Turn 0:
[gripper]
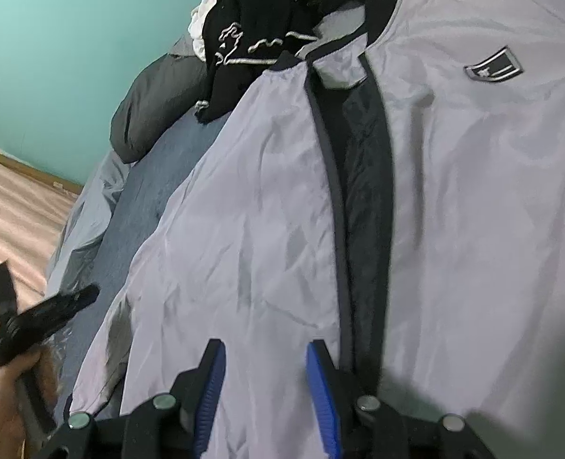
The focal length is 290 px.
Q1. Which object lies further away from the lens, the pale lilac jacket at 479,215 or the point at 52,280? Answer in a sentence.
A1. It's the point at 52,280.

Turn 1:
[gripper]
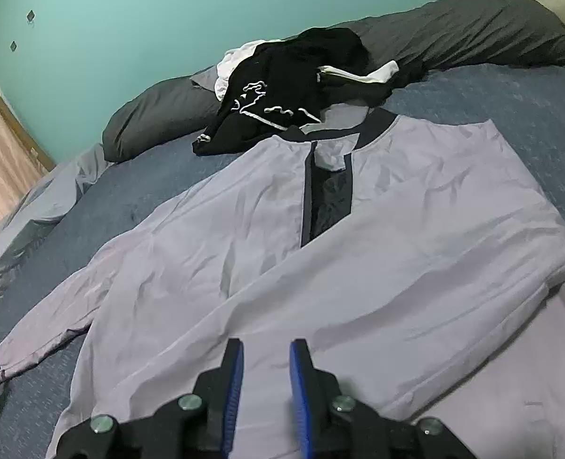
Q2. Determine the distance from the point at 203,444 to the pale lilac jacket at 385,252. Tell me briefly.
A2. 18.9cm

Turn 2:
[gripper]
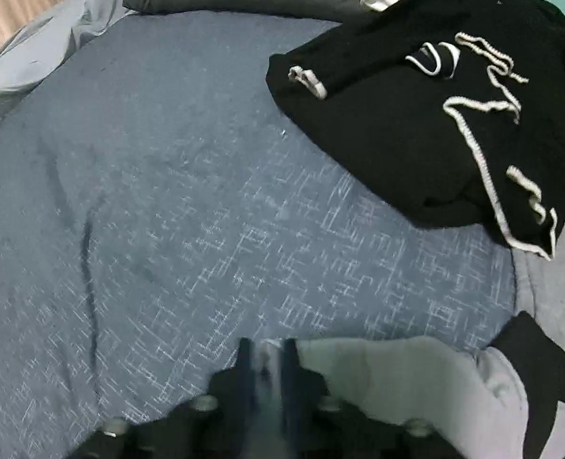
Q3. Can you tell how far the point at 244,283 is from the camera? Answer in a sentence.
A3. Its depth is about 18.6cm.

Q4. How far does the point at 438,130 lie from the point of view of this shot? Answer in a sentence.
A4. Its depth is about 17.7cm.

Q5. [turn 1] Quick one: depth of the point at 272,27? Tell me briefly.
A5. Maybe 94.3cm.

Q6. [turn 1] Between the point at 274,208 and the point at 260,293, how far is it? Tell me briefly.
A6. Somewhere around 11.2cm.

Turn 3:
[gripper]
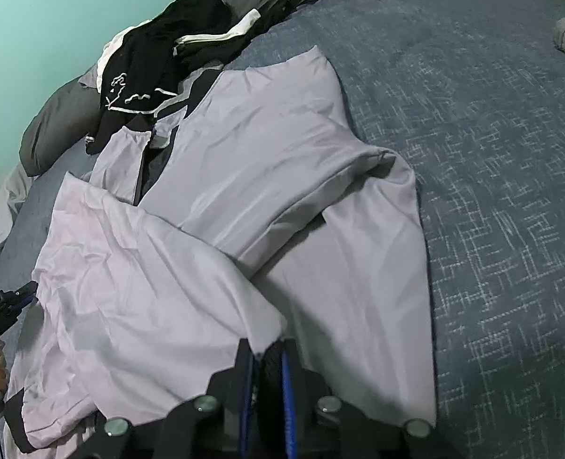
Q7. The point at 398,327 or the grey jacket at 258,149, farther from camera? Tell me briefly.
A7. the grey jacket at 258,149

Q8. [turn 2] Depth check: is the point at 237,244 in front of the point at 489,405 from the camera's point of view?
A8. nope

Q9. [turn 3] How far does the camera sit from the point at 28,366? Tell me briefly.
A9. 23.2cm or so.

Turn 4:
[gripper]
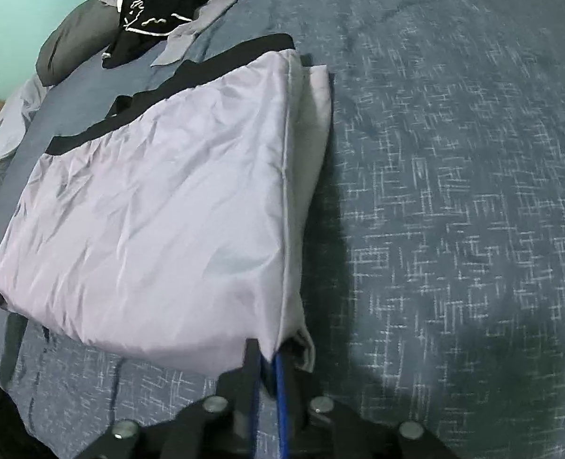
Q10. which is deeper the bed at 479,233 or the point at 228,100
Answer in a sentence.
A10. The point at 228,100 is further.

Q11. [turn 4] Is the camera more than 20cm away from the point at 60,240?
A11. yep

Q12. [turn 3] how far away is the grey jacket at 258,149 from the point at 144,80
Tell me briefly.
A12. 46.2cm

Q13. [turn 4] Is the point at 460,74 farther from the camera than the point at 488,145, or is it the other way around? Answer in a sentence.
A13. The point at 460,74 is further.

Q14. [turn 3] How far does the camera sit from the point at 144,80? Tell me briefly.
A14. 50.6cm, roughly.

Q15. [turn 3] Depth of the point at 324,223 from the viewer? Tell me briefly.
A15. Looks like 18.8cm.

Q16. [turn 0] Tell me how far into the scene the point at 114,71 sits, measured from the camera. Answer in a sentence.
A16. It's 102.3cm away.

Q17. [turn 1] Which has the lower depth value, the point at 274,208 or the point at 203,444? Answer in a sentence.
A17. It's the point at 203,444.

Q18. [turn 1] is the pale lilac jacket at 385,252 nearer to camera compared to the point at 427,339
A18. nope

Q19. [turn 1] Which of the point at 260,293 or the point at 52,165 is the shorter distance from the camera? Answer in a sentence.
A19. The closer one is the point at 260,293.

